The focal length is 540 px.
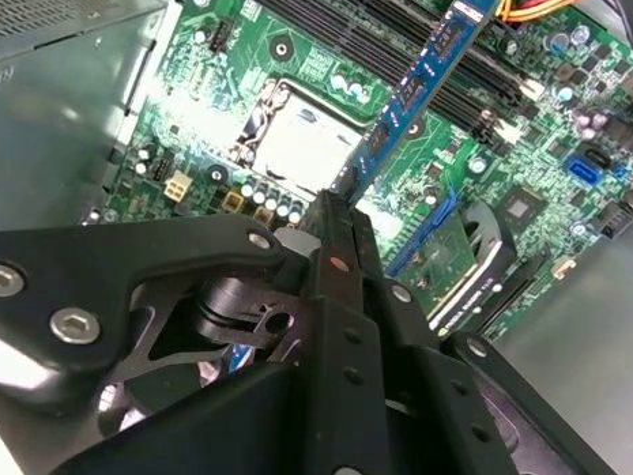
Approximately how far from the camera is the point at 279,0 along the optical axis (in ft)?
0.817

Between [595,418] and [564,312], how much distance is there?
68 mm

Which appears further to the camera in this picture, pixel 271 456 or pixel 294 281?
pixel 294 281

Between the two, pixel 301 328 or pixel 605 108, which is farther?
pixel 605 108

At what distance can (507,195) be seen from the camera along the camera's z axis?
287mm

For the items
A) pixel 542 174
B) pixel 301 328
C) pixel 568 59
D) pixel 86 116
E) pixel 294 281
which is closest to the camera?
pixel 301 328

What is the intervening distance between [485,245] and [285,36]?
0.442ft

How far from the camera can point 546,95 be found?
26.2cm

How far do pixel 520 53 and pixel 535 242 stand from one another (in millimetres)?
101

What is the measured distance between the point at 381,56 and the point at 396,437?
0.206 metres

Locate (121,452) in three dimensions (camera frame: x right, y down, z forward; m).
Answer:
(-0.023, 0.026, 0.062)

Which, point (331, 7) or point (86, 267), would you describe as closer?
point (86, 267)

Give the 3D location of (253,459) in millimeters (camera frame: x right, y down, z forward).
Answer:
(-8, 29, 70)

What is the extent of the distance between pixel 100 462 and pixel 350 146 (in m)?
0.233

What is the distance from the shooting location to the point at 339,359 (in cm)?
8.6

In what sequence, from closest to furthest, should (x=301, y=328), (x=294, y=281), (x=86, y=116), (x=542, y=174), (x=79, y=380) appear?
(x=79, y=380)
(x=301, y=328)
(x=294, y=281)
(x=86, y=116)
(x=542, y=174)

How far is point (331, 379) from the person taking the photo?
81 millimetres

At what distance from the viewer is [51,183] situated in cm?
22.9

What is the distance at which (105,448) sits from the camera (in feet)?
0.204

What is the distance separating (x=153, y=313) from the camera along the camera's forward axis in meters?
0.099

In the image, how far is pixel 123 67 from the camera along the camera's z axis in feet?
0.814

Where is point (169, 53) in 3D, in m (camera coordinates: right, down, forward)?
(-0.073, -0.091, 0.268)

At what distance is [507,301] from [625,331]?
67 mm
